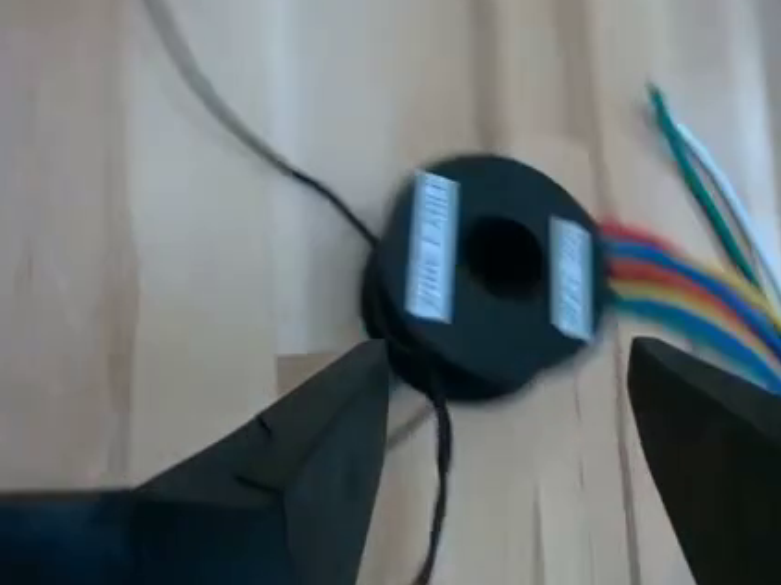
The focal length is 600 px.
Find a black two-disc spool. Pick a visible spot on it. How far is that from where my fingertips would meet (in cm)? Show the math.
Where the fingertips would meet: at (511, 370), depth ~ 10.9 cm
Black two-disc spool: at (485, 269), depth ~ 17.4 cm
Forward = object depth - fingertip depth = 17.4 - 10.9 = 6.5 cm
Right of the fingertips ~ -0.1 cm
Down from the fingertips ~ -1.8 cm
Straight-line distance = sqrt(forward**2 + right**2 + down**2) = sqrt(6.5**2 + (-0.1)**2 + (-1.8)**2) = 6.7 cm
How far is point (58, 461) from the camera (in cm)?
14.9
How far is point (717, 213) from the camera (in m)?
0.263
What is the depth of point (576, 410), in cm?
22.3
